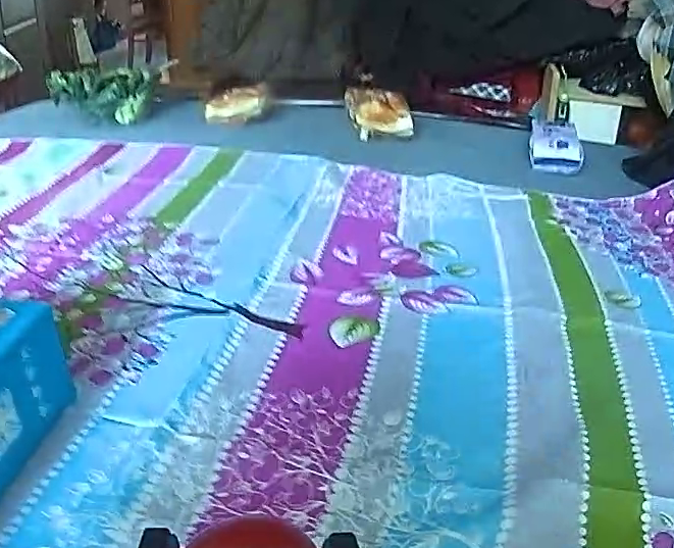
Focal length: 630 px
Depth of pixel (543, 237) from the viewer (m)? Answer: 0.742 meters
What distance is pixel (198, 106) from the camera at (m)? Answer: 1.154 meters
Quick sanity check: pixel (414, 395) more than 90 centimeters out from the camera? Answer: no
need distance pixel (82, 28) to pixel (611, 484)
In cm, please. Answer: 333.9 centimeters
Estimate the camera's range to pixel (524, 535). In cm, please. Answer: 35.8 centimeters
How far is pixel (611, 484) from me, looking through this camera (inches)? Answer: 15.6 inches
